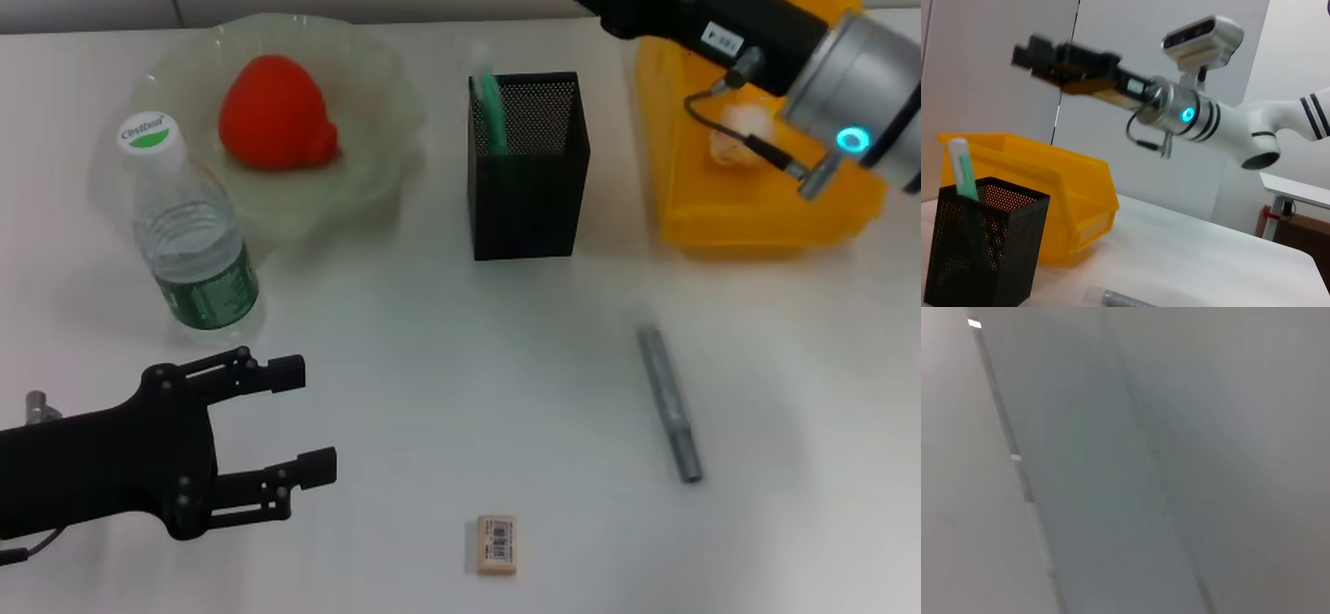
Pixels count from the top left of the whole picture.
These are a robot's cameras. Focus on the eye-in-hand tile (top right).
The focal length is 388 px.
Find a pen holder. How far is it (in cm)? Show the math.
Pixel: (982, 245)
Edge pixels: (933, 237), (1037, 253)
Span in pixels = √((1037 − 933)² + (253 − 237)²) = 105 px
True span ≈ 9.7 cm
Depth = focal length × true span / span in pixels = 388 × 9.7 / 105 = 35.8 cm
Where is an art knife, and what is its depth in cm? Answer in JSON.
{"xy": [961, 167], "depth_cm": 33.4}
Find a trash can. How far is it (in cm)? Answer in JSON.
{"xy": [1058, 192], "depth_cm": 44.7}
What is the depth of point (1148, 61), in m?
0.84
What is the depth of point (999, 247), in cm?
33.2
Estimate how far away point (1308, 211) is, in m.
2.60
